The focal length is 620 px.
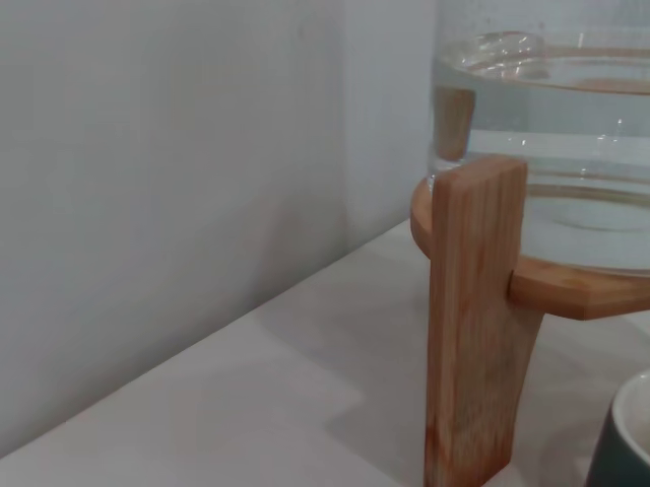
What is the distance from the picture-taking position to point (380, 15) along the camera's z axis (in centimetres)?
43.1

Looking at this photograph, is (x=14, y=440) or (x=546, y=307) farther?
(x=14, y=440)

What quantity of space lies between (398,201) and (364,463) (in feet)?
0.906

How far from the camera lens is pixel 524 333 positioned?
0.792 feet

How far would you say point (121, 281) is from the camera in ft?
1.078

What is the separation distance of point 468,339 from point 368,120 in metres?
0.266

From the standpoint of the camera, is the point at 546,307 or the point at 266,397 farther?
the point at 266,397

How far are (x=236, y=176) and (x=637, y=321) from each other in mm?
252

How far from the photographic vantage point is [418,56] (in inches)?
18.95

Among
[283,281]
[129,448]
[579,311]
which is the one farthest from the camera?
[283,281]

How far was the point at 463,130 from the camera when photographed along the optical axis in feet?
0.785

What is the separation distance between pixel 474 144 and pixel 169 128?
16.4 cm

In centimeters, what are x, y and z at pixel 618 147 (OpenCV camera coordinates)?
(9.8, -3.2, 20.4)

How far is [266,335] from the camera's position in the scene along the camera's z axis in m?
0.369

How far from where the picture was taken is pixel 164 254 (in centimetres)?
34.5

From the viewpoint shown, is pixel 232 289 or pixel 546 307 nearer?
pixel 546 307

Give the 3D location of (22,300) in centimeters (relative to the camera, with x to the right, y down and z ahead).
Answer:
(-13.7, 2.5, 29.1)

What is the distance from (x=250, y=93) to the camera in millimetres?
359

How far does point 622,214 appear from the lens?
0.701ft

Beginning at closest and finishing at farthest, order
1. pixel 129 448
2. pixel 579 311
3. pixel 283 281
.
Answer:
pixel 579 311
pixel 129 448
pixel 283 281

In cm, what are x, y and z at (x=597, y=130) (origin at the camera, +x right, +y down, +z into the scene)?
(9.1, -3.8, 20.4)

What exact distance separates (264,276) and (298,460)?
0.508 feet

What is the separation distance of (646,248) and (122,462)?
23.6 cm
